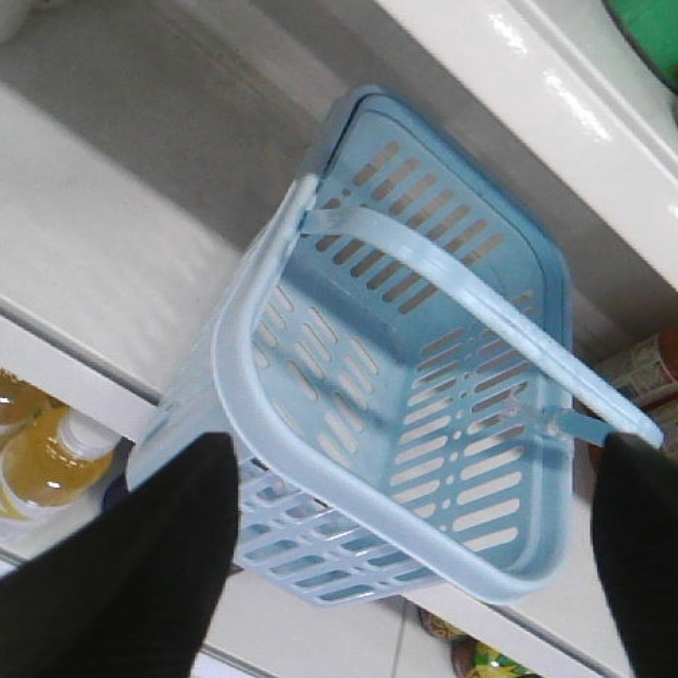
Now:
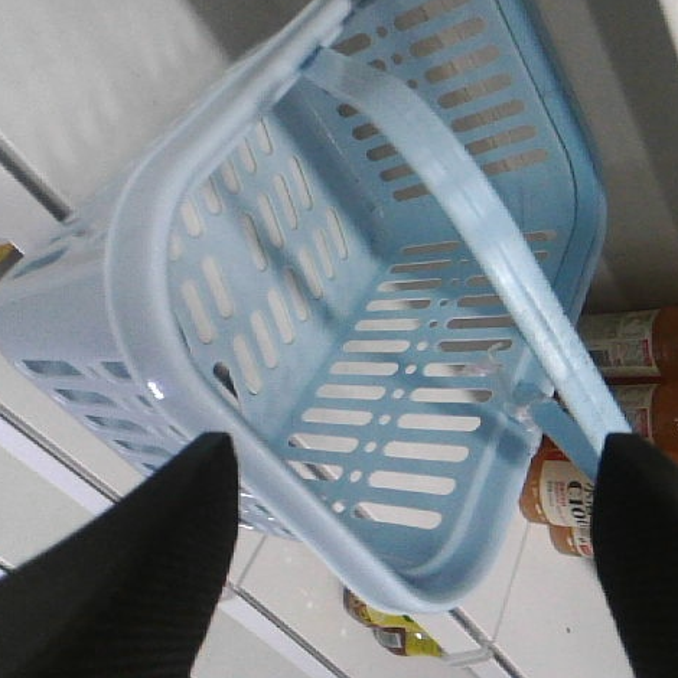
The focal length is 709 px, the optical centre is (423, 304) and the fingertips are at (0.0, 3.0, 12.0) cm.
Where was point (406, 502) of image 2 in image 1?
[487, 530]
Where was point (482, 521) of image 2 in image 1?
[549, 517]
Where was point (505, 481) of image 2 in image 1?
[556, 483]
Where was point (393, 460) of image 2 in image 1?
[466, 506]
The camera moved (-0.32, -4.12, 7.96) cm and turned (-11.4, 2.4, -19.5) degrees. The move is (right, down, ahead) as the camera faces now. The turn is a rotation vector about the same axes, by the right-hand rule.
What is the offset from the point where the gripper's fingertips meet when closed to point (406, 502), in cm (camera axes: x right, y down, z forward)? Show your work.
Same point in image 1: (487, 530)
Lens distortion: small
Without the rotation = (487, 530) rotated by (11.4, -2.4, 19.5) degrees = (403, 387)
Shift in y = 387 - 502 = -115 px
Pixels from centre = 387 - 304 = 83 px
Depth = (focal length · move down - pixels from centre · move ahead) / shift = (709 · (-4.12) - 83 · 7.96) / (-115) = (-2921.08 - 660.68) / (-115) = -3581.76 / (-115) = 31.1 cm
Right of the camera = (x - centre x) · depth / focal length = (406 - 423) · 31.1 / 709 = -0.7 cm
Down from the camera = (y - centre y) · depth / focal length = (502 - 304) · 31.1 / 709 = 8.7 cm
Offset = (right, down, depth) - fingertips = (-0.7, 8.7, 31.1) - (0.0, 3.0, 12.0) = (-0.7, 5.7, 19.1) cm
Between the fingers? no
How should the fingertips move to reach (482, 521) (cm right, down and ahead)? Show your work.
Same point in image 1: (549, 517)
Lens distortion: small
Without the rotation = (549, 517) rotated by (11.4, -2.4, 19.5) degrees = (463, 395)
Shift in y = 395 - 521 = -126 px
Pixels from centre = 395 - 304 = 91 px
Depth = (focal length · move down - pixels from centre · move ahead) / shift = (709 · (-4.12) - 91 · 7.96) / (-126) = (-2921.08 - 724.36) / (-126) = -3645.44 / (-126) = 28.9 cm
Right of the camera = (x - centre x) · depth / focal length = (482 - 423) · 28.9 / 709 = 2.4 cm
Down from the camera = (y - centre y) · depth / focal length = (521 - 304) · 28.9 / 709 = 8.8 cm
Offset = (right, down, depth) - fingertips = (2.4, 8.8, 28.9) - (0.0, 3.0, 12.0) = (2.4, 5.8, 16.9) cm
Between the fingers? no
